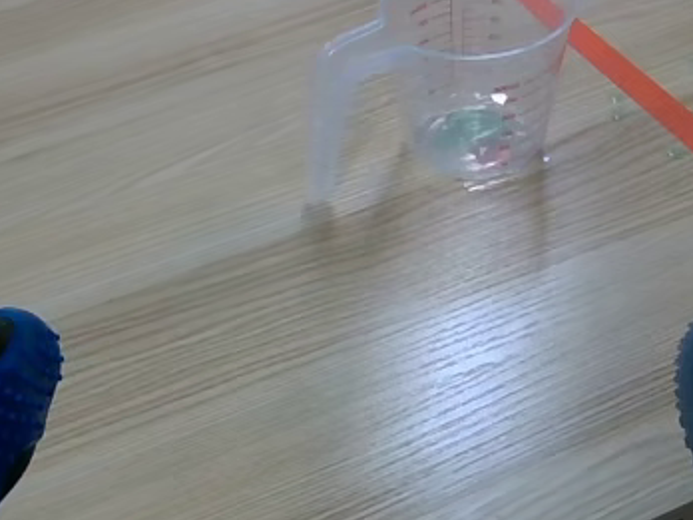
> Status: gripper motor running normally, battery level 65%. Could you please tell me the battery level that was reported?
65%
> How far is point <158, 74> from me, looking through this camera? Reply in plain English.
From the lens, point <158, 74> is about 50.9cm away.
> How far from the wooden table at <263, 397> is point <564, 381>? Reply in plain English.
Measured in 3D, the distance from point <564, 381> to the wooden table at <263, 397> is 12.8cm.
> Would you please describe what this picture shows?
A clear plastic measuring cup with a handle stands on a light wooden surface near an orange-red strip, with blue gripper tips at the left and right edges.
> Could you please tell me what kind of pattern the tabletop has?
Wood grain
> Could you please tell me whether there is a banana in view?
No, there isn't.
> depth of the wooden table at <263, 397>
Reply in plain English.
The z-distance from the camera to the wooden table at <263, 397> is 33.8cm.
